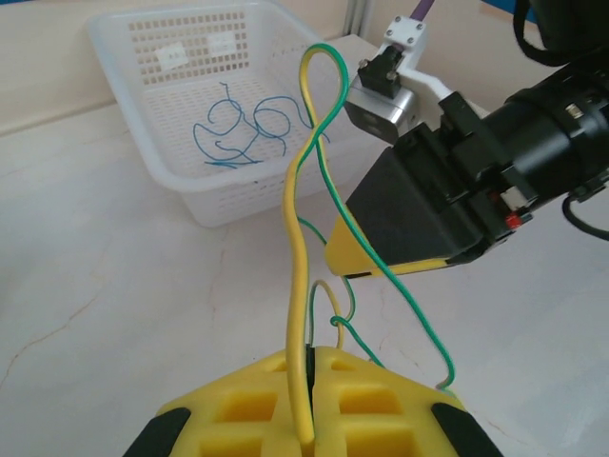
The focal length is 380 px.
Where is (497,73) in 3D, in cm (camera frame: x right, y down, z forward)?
(32.7, -26.2, 63.0)

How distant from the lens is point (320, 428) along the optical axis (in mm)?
60

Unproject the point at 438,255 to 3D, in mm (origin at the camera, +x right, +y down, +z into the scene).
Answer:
(60, 12, 167)

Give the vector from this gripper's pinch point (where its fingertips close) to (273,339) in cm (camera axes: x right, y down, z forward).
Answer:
(-3.0, 6.4, 23.8)

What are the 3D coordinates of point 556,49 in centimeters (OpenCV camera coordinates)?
(11.8, -8.3, 17.4)

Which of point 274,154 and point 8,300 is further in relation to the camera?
point 274,154

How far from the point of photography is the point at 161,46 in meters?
0.515

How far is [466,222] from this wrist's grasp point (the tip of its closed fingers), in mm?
109

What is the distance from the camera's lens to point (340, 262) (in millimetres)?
198

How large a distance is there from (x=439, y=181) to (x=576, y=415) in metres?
0.288

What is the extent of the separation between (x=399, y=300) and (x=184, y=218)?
0.793 ft

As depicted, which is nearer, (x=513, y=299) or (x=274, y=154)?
(x=513, y=299)

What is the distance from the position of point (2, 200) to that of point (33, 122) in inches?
6.11

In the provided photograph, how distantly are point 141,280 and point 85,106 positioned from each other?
32.2 centimetres

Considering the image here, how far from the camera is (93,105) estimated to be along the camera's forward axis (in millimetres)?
532

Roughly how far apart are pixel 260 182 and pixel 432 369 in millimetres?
230

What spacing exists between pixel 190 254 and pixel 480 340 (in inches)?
11.56

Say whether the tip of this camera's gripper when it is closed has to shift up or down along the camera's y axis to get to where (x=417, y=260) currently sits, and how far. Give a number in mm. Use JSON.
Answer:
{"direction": "up", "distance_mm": 20}

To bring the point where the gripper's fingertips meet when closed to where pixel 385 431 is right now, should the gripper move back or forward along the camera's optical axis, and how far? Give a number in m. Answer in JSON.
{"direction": "back", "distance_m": 0.035}

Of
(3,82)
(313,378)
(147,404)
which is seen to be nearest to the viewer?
(313,378)

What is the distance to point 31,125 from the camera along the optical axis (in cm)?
49.5

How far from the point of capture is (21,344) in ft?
0.998

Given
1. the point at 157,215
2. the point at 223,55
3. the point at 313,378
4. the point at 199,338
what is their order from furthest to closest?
1. the point at 223,55
2. the point at 157,215
3. the point at 199,338
4. the point at 313,378

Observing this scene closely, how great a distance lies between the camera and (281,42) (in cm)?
53.9

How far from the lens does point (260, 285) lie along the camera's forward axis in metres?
0.365

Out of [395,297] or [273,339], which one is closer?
[273,339]

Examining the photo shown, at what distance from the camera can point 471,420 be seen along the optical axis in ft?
0.197
